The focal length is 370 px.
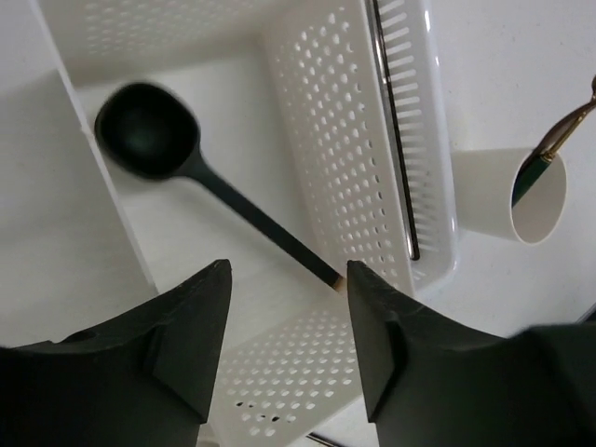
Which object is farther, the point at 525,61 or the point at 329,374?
the point at 525,61

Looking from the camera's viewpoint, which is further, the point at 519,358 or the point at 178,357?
the point at 178,357

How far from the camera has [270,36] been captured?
0.695ft

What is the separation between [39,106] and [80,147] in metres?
0.026

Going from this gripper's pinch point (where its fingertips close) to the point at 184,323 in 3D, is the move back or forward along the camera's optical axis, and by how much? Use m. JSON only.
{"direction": "back", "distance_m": 0.055}

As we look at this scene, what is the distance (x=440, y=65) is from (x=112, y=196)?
27.8cm

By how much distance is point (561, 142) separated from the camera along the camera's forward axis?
0.786 ft

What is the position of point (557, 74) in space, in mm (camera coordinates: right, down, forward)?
(280, -169, 394)

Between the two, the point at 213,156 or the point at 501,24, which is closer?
the point at 213,156

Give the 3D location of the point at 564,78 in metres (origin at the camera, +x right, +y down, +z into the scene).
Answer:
(0.295, -0.167, 0.402)

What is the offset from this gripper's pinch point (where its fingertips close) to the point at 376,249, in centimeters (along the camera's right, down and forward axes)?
(5.0, -0.4, 6.1)

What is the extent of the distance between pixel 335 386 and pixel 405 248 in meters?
0.084

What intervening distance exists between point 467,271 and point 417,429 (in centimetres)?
33.9

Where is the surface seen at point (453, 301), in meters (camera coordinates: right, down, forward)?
(0.156, 0.074, 0.371)

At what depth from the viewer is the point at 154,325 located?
3.20 inches

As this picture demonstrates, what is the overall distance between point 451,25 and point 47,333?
37.2 centimetres

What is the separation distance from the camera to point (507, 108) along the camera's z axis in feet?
1.187

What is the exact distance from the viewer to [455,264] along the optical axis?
0.299 m

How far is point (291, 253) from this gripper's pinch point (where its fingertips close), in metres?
0.106

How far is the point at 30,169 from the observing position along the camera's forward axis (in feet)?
0.609

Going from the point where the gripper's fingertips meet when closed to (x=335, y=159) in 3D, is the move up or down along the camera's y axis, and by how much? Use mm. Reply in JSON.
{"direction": "up", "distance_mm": 56}

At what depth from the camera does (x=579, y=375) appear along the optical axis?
31 millimetres

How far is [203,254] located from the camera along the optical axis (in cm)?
23.4

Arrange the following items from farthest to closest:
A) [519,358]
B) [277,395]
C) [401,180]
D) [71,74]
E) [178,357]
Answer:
[401,180] > [277,395] > [71,74] > [178,357] > [519,358]

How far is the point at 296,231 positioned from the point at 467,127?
201mm

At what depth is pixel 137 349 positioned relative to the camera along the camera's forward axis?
0.068 metres

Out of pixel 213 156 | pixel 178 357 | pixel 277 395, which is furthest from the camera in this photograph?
pixel 213 156
